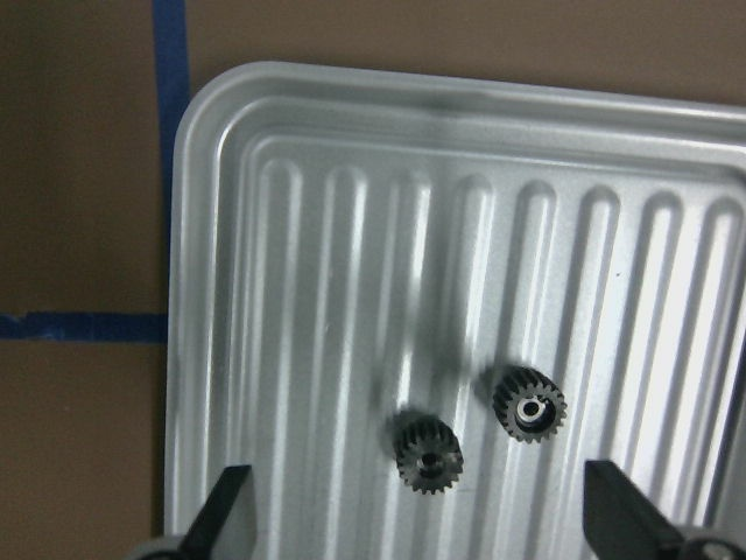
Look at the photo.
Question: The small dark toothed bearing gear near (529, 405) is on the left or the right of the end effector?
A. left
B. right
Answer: B

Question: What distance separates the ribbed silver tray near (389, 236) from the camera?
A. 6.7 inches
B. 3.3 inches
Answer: A

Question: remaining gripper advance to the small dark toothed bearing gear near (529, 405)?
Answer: 0.7 inches

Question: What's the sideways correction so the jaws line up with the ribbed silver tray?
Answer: 0.3 inches to the left

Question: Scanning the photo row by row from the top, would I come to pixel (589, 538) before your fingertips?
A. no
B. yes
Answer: A

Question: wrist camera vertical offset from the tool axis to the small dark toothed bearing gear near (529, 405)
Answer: 0.6 inches up

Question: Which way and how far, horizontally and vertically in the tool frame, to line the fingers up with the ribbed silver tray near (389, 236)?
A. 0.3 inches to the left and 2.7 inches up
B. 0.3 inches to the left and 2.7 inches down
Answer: A

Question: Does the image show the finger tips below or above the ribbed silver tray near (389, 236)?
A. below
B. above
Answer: A

